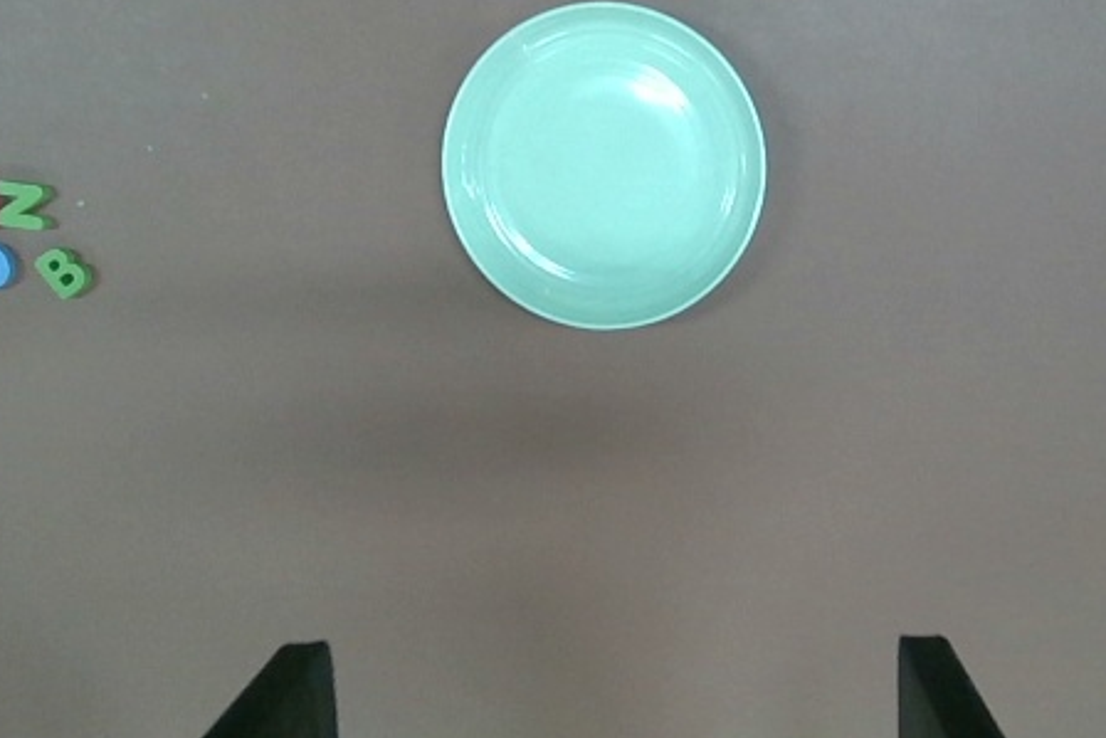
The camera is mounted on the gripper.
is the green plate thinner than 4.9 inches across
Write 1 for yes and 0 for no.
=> 0
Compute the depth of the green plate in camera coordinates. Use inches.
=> 23.7 inches
